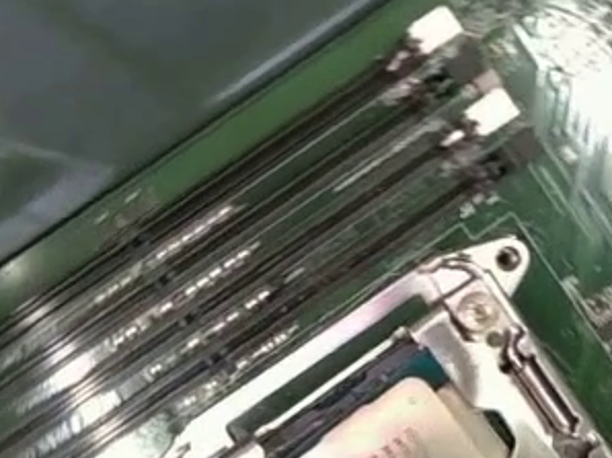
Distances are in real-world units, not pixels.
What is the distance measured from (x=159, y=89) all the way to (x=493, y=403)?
0.096 m

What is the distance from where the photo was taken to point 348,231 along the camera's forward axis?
0.181 metres

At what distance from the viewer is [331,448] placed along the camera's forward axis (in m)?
0.175

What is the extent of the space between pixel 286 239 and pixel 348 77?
3.9cm

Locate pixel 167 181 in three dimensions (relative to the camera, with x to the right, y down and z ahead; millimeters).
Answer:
(-31, -11, 184)

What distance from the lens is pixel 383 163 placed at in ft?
0.589

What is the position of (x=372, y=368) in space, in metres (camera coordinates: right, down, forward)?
(0.015, 0.031, 0.180)

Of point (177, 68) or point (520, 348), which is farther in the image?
point (520, 348)

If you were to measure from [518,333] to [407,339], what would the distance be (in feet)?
0.079

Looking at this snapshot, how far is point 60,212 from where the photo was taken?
184 mm

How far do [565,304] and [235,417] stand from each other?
7.8cm

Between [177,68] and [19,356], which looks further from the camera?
[19,356]

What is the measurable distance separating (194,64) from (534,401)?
10.1 centimetres

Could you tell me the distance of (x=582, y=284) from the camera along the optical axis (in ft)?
0.594

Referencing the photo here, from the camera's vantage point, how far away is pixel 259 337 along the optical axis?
0.599ft

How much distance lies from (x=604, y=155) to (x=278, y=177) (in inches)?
2.89

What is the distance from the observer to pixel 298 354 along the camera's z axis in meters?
0.182

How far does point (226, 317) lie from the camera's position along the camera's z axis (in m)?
0.183

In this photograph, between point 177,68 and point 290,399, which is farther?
point 290,399

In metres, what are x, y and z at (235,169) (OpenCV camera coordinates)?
(-0.016, -0.013, 0.182)

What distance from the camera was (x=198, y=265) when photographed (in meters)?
0.183
